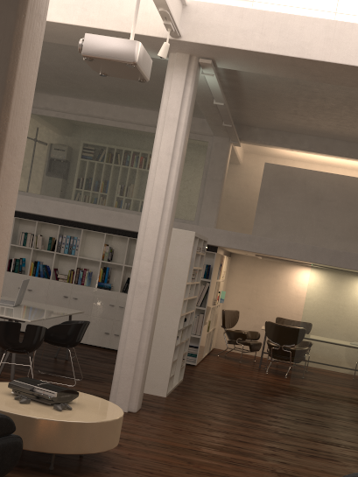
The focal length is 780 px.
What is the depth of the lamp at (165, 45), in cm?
947.0
